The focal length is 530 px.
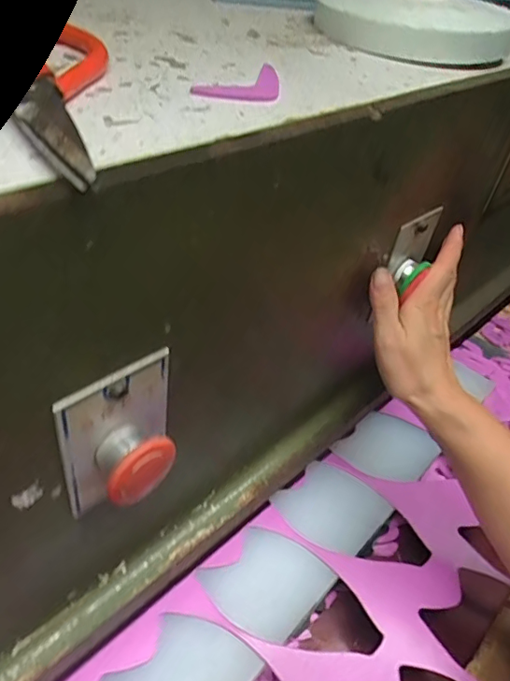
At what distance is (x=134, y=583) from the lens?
0.355 metres

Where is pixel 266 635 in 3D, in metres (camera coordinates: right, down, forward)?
(0.009, 0.226, 0.404)

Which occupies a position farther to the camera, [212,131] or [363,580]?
[363,580]

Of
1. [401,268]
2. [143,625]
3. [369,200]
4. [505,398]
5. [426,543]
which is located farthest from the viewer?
[505,398]

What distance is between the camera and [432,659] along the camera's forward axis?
15.71 inches

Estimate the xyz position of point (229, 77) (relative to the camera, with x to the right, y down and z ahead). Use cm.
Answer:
(-1.4, -14.5, 29.2)

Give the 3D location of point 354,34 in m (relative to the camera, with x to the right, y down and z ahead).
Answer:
(0.070, -0.215, 0.371)

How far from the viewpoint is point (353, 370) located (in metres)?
0.493

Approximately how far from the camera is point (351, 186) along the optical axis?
13.28 inches

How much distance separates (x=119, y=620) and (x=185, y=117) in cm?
31.1

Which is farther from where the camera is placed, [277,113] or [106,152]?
[277,113]

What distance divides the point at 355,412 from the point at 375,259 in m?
0.179

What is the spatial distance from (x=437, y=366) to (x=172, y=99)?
26.1cm

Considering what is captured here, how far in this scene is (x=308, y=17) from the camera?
1.387 feet

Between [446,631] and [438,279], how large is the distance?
31.5 centimetres

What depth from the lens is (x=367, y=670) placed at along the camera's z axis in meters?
0.391

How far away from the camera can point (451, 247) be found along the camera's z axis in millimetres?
421

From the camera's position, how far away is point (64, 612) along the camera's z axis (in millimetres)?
332

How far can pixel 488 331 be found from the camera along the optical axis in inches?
29.68

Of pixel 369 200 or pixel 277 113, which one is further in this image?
pixel 369 200

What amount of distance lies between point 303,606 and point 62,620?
19.1 cm

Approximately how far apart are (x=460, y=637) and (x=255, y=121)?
0.464 metres

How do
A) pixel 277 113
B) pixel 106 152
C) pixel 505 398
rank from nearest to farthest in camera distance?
pixel 106 152 < pixel 277 113 < pixel 505 398
